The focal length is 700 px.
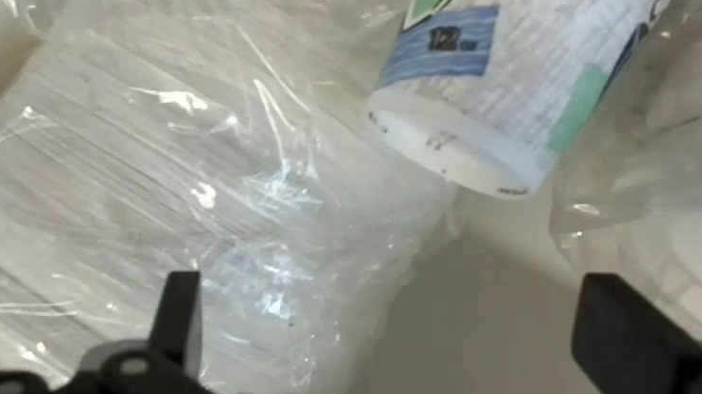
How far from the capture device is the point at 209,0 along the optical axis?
28.7 centimetres

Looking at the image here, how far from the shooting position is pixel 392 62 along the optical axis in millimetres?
227

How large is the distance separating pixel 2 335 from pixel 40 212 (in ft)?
0.164

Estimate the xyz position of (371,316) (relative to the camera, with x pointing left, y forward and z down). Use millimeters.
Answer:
(-8, 304, 52)

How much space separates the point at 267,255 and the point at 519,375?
156 millimetres

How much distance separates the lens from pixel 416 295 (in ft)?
1.177

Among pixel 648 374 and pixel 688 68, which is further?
pixel 688 68

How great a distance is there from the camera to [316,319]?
27.8cm

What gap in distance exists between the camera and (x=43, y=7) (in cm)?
30.9

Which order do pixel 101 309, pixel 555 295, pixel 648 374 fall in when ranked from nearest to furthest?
pixel 648 374
pixel 101 309
pixel 555 295

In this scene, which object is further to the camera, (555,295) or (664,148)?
(555,295)

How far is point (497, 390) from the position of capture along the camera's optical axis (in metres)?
0.355

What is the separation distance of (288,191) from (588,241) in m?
0.139

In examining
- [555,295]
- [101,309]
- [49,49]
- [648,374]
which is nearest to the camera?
[648,374]

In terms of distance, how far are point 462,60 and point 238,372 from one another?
0.141 metres

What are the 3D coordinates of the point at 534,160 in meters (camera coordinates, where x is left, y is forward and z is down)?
(-0.053, 0.213, -0.010)

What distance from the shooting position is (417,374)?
1.190 feet

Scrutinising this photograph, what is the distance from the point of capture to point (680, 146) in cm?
27.5

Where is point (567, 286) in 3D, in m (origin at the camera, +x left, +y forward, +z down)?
(-0.101, 0.348, 0.043)

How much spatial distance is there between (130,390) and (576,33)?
0.164m

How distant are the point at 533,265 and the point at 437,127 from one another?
157 millimetres

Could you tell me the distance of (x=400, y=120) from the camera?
222 mm

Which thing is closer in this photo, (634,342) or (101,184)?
(634,342)
